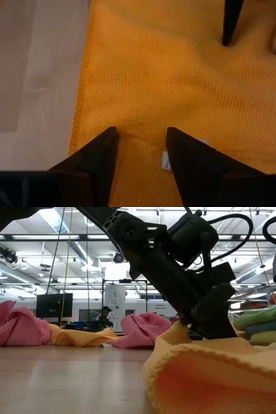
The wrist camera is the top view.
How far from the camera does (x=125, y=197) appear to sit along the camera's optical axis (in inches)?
3.84

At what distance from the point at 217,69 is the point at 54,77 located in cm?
10.9

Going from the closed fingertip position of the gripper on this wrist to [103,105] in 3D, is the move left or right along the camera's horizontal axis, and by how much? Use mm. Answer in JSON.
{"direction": "left", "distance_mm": 26}

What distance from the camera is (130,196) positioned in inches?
3.86

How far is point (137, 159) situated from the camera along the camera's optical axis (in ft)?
0.34

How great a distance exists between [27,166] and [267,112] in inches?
5.71

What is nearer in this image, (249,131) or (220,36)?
(249,131)

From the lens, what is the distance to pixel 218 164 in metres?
0.07

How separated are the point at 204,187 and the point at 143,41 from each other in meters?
0.10

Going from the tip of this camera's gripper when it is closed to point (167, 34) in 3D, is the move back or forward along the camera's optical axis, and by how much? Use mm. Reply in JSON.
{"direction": "forward", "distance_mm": 27}

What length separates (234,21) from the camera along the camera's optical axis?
0.13m

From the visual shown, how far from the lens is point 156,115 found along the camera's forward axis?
114mm

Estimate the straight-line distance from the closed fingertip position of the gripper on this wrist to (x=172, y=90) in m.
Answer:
0.04

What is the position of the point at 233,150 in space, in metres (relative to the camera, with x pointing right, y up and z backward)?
(0.055, -0.027, -0.110)

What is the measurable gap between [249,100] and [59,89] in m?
0.12

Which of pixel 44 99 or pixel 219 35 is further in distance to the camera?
pixel 219 35

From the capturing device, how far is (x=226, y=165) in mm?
65

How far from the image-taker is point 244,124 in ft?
0.38

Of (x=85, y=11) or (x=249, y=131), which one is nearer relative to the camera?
(x=249, y=131)

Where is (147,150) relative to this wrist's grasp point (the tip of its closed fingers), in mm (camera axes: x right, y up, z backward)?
(1, -7, 3)

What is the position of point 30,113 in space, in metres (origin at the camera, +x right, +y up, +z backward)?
(-0.066, -0.006, -0.110)

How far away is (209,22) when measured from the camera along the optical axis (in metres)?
0.14

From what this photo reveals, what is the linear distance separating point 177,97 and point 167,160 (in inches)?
1.56

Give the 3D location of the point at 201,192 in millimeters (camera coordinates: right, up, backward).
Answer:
(23, -33, -70)

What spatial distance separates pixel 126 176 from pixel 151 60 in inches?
3.03
